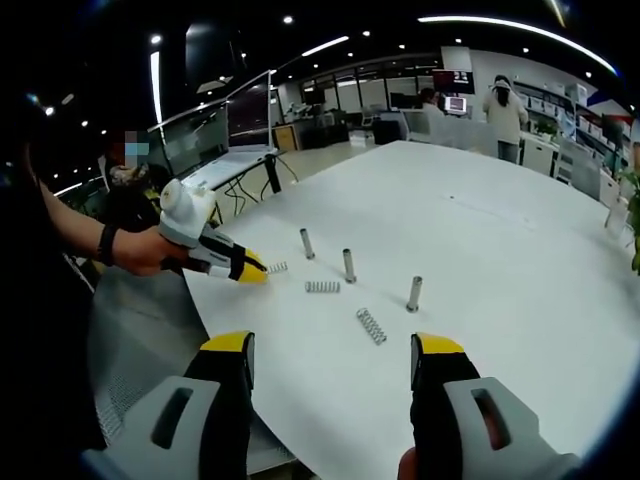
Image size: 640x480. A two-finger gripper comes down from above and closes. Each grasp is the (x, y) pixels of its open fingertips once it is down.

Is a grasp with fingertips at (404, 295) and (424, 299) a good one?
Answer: Yes

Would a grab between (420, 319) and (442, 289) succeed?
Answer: No

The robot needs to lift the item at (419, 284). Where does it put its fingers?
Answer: [[403, 311], [424, 281]]

